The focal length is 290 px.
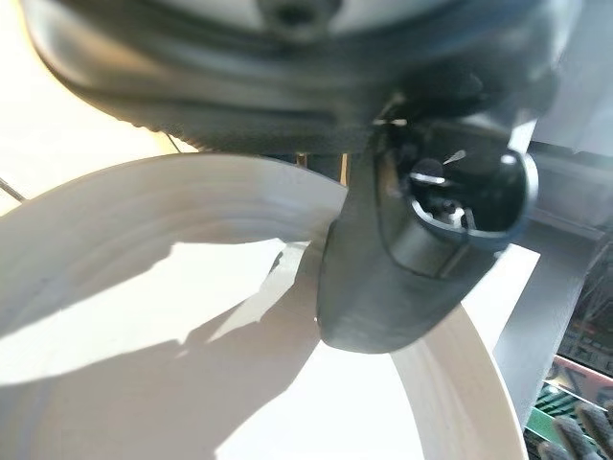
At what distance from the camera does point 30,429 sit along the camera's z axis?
7.8 cm

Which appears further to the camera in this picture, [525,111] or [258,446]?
[258,446]

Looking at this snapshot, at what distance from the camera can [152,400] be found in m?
0.09

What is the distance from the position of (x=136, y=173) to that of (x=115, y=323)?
0.154 feet

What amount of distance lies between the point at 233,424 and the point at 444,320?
7.9 cm

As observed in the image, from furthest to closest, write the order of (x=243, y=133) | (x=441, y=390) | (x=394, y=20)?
(x=441, y=390), (x=243, y=133), (x=394, y=20)

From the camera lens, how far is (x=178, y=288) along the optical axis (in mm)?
99

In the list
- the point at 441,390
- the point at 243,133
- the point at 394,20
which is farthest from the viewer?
the point at 441,390

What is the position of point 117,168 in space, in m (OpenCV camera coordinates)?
(-0.055, -0.021, 0.080)

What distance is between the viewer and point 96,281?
0.293 feet

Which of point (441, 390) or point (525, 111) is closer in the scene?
point (525, 111)

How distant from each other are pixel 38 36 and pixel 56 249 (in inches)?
2.07

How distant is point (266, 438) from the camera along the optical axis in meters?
0.09

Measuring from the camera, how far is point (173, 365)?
9.4cm

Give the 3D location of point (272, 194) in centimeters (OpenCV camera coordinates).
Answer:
(-1.6, -1.7, 10.0)

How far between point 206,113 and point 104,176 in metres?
0.04

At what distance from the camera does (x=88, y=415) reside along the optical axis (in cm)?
8.3

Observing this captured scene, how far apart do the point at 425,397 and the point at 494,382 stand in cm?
2.3

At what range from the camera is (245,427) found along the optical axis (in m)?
0.09

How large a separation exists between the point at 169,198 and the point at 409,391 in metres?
0.11

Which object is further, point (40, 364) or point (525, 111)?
point (40, 364)

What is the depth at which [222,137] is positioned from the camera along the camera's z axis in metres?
0.08

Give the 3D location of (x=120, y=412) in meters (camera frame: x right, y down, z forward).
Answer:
(-0.058, 0.050, 0.086)
